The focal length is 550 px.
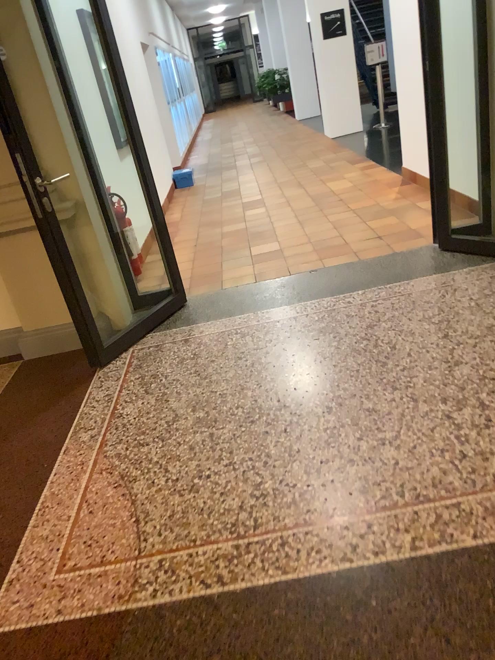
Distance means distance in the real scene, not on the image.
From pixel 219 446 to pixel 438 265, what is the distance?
2.03 m

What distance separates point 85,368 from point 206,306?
887mm

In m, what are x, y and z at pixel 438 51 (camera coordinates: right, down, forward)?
(1.14, -1.61, 3.26)

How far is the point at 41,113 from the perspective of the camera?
305 centimetres

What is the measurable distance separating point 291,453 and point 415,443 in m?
0.46

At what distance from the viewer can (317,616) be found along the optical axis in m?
1.46

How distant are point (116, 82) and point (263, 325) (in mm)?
1780

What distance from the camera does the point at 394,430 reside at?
210 cm

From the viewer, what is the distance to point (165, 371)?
2.94 m

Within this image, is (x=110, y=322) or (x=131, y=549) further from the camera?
(x=110, y=322)

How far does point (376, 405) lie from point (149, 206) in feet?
6.36

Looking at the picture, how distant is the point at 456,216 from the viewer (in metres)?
4.25

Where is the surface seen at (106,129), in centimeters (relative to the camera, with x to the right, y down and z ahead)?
(-117, -162, 457)

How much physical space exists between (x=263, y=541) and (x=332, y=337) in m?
1.36

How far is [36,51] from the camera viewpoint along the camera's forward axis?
9.83 feet

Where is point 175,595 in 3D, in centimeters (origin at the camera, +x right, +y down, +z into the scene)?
(-21, 80, 162)

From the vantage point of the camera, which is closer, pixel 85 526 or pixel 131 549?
pixel 131 549

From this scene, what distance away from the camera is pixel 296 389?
2.51 meters

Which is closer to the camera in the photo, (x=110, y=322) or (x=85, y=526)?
(x=85, y=526)

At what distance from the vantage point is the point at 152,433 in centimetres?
242

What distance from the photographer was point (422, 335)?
2.72 metres

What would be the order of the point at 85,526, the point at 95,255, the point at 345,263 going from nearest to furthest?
the point at 85,526
the point at 95,255
the point at 345,263

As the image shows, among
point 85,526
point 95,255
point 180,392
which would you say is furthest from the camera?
point 95,255
